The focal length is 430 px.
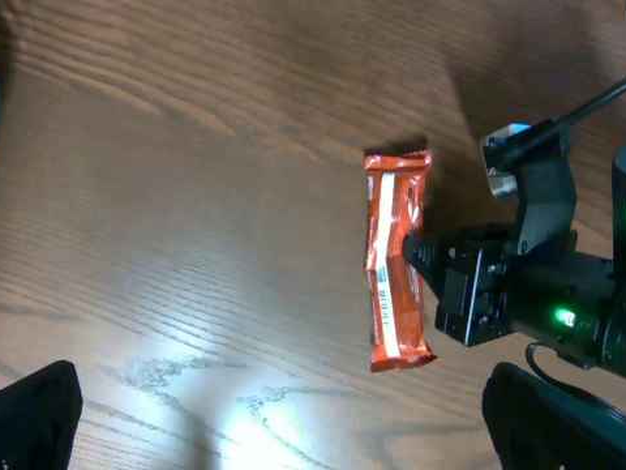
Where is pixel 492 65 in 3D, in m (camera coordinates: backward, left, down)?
(-0.361, -0.148, -0.140)

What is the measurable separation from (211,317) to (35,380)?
28.3cm

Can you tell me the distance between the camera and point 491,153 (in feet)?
0.89

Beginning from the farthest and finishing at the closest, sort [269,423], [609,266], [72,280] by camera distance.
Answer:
[269,423] → [72,280] → [609,266]

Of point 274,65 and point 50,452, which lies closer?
point 50,452

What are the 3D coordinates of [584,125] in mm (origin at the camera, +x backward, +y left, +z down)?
(-373, -229, -92)

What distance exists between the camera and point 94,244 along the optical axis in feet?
1.11

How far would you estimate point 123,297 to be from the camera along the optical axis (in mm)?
346

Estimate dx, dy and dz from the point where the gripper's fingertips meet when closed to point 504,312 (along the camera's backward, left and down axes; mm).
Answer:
(-172, -124, 13)

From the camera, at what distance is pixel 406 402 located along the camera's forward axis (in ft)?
1.24

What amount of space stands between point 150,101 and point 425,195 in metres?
0.24

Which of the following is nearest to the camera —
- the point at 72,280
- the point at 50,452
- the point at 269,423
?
the point at 50,452

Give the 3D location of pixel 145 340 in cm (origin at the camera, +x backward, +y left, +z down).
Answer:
(-35.0, 14.3, 9.0)

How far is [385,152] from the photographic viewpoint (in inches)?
14.09

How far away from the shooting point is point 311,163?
1.157 feet

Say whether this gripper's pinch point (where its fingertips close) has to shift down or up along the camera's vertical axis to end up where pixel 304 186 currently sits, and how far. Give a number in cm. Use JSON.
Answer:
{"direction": "up", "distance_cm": 7.5}

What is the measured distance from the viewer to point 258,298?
1.172 ft

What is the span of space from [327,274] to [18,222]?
10.30 inches

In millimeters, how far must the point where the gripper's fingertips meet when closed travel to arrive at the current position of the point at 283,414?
300

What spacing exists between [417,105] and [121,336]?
315mm

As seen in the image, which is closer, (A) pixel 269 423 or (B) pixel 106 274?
(B) pixel 106 274

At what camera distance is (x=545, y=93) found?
1.206 ft

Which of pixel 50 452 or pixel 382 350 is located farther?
pixel 382 350

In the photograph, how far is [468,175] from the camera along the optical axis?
0.37 metres

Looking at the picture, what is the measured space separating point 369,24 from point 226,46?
0.387 feet

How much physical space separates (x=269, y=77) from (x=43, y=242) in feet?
0.76

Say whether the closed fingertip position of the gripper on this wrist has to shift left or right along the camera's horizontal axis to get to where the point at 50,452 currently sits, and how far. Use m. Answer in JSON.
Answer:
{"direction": "left", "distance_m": 0.045}
